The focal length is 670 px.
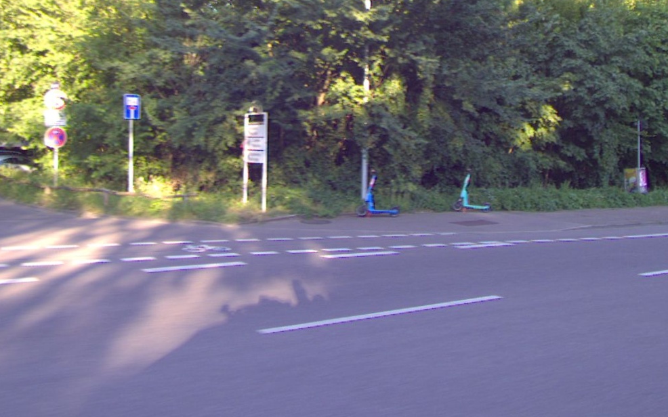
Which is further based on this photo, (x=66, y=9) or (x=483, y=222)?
(x=66, y=9)

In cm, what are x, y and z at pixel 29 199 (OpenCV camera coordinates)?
(-897, -24, 1913)

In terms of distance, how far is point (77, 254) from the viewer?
9.94m

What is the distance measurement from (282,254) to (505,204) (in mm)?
12006

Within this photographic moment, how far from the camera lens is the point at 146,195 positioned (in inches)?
681

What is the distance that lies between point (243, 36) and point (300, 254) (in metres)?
6.77

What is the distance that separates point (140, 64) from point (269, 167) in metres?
5.50

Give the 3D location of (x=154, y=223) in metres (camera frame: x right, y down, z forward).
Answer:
(-4.02, 0.32, 14.75)

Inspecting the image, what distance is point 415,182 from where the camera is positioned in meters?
20.7

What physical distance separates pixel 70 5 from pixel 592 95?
17.3m

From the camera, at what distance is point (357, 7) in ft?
54.1

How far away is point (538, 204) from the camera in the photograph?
21510 millimetres

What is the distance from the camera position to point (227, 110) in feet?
58.5

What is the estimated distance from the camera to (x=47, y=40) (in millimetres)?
21612

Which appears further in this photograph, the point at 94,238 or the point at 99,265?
the point at 94,238

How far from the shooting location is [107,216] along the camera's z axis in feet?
52.2

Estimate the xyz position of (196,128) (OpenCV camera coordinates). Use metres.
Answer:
(-3.64, -2.01, 17.31)

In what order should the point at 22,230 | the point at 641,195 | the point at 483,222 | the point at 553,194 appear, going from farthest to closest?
the point at 641,195 → the point at 553,194 → the point at 483,222 → the point at 22,230

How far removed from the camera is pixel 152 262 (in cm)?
944

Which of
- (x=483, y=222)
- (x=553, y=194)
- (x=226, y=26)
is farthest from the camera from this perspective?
(x=553, y=194)

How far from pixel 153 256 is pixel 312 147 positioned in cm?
998

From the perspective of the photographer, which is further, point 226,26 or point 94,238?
point 226,26

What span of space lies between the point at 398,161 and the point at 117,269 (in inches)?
476
